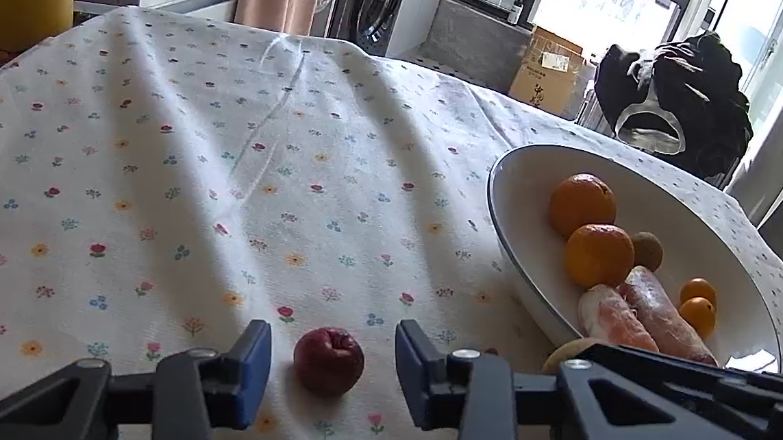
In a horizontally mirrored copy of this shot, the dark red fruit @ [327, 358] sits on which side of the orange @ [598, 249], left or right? right
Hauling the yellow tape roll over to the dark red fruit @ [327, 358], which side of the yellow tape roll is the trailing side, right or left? left
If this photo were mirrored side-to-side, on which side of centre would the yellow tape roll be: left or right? right
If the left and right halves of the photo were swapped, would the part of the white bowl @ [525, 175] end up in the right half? no
